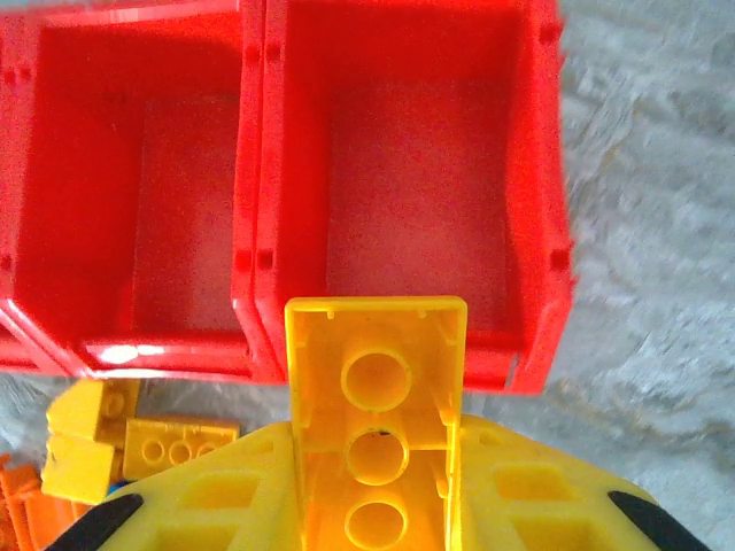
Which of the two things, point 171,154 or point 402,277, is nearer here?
point 402,277

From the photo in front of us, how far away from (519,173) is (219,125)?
7.11 inches

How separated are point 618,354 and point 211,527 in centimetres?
22.7

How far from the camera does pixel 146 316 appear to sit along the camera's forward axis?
26.8 cm

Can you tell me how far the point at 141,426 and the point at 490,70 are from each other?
26.9 centimetres

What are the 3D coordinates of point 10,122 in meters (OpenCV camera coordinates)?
(-0.167, -0.072, 0.207)

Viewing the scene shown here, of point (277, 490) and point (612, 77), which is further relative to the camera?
point (612, 77)

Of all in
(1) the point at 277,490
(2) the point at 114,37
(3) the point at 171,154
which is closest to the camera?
(1) the point at 277,490

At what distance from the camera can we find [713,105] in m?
0.23

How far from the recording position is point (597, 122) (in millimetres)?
243

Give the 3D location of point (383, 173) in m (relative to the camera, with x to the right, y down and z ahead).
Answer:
(0.008, -0.058, 0.254)

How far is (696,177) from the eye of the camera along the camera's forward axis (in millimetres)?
232

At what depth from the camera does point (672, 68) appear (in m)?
0.24

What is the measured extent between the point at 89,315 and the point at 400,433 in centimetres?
22.2

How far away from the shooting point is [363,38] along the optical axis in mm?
217

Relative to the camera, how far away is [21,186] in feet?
0.66

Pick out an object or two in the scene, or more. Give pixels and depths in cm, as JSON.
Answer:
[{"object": "yellow brick", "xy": [376, 390], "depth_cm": 8.2}]

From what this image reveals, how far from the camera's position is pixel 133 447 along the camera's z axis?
241mm
